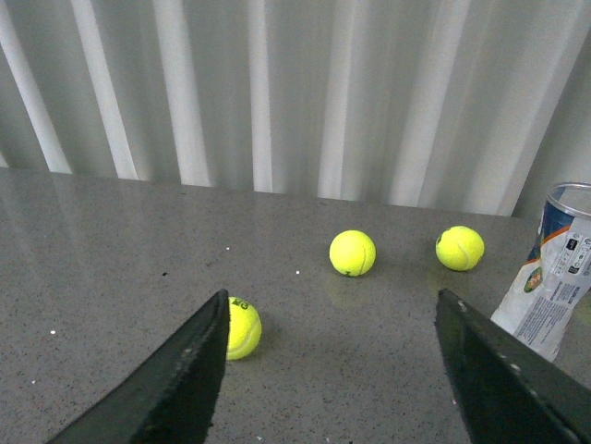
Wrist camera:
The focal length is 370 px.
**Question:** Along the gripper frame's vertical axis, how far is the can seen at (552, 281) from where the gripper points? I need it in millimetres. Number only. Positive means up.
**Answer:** -151

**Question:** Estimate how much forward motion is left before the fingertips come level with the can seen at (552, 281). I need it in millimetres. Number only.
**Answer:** 200

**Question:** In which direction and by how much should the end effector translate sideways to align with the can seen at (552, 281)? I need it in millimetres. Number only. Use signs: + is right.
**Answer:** 239

